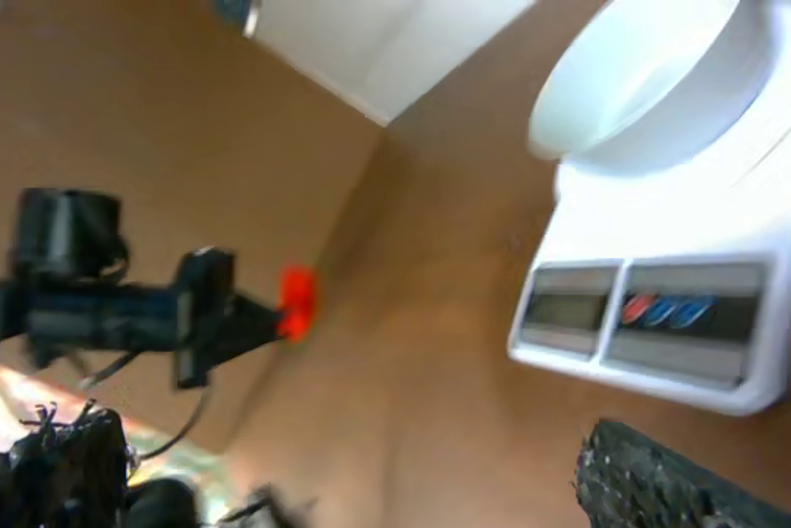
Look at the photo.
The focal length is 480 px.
[INFO] the scale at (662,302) left/right from fingers (centimeters; count right as positive): 15
[INFO] gripper approach offset of the scale (centimeters): 13
